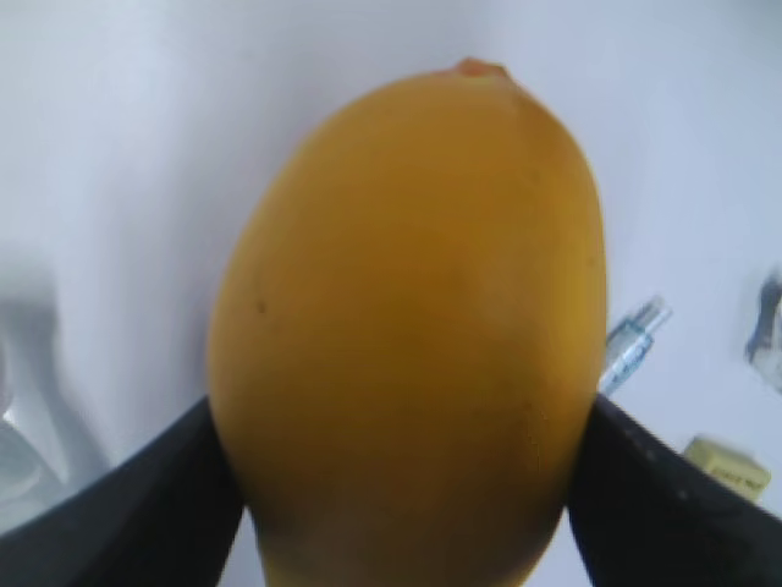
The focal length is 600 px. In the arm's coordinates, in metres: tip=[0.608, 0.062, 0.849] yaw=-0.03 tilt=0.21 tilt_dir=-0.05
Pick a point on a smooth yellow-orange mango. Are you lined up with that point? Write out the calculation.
Smooth yellow-orange mango: pixel (408, 333)
Where the gripper would land: (404, 450)
Error right in the picture ~ -0.006 m
Error up in the picture ~ 0.041 m
Picture right, in the arm's axes = (cos(yaw), sin(yaw)) = (cos(-0.03), sin(-0.03)) = (1.000, -0.030)
Picture up, in the arm's axes = (-sin(yaw), cos(yaw)) = (0.030, 1.000)
Move = error right * picture right + error up * picture up = -0.006 * (1.000, -0.030) + 0.041 * (0.030, 1.000) = (-0.005, 0.041) m
Goal = tip + move = (0.608, 0.062) + (-0.005, 0.041) = (0.603, 0.103) m
Distance to move = sqrt((-0.005)**2 + 0.041**2) = 0.041 m
Lined up (within 0.02 m)? 0.041 >= 0.02, so no
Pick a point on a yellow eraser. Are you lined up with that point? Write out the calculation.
Yellow eraser: pixel (723, 464)
Where the gripper would land: (404, 450)
Error right in the picture ~ 0.139 m
Error up in the picture ~ -0.074 m
Picture right, in the arm's axes = (cos(yaw), sin(yaw)) = (cos(-0.03), sin(-0.03)) = (1.000, -0.030)
Picture up, in the arm's axes = (-sin(yaw), cos(yaw)) = (0.030, 1.000)
Move = error right * picture right + error up * picture up = 0.139 * (1.000, -0.030) + (-0.074) * (0.030, 1.000) = (0.137, -0.078) m
Goal = tip + move = (0.608, 0.062) + (0.137, -0.078) = (0.745, -0.016) m
Distance to move = sqrt(0.137**2 + (-0.078)**2) = 0.158 m
Lined up (within 0.02 m)? 0.158 >= 0.02, so no
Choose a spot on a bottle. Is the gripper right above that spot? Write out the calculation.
Bottle: pixel (628, 343)
Where the gripper would land: (404, 450)
Error right in the picture ~ 0.093 m
Error up in the picture ~ -0.019 m (measured in the arm's xy plane; from this camera angle, the point appears above the landing spot)
Picture right, in the arm's axes = (cos(yaw), sin(yaw)) = (cos(-0.03), sin(-0.03)) = (1.000, -0.030)
Picture up, in the arm's axes = (-sin(yaw), cos(yaw)) = (0.030, 1.000)
Move = error right * picture right + error up * picture up = 0.093 * (1.000, -0.030) + (-0.019) * (0.030, 1.000) = (0.092, -0.022) m
Goal = tip + move = (0.608, 0.062) + (0.092, -0.022) = (0.700, 0.040) m
Distance to move = sqrt(0.092**2 + (-0.022)**2) = 0.095 m
Lined up (within 0.02 m)? 0.095 >= 0.02, so no
